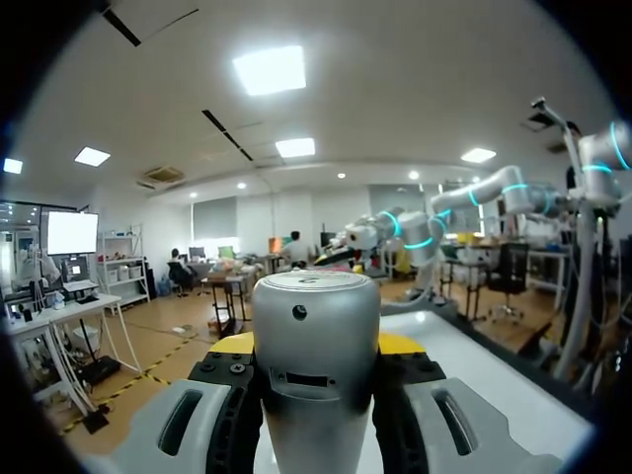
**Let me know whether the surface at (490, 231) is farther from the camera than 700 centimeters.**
No.

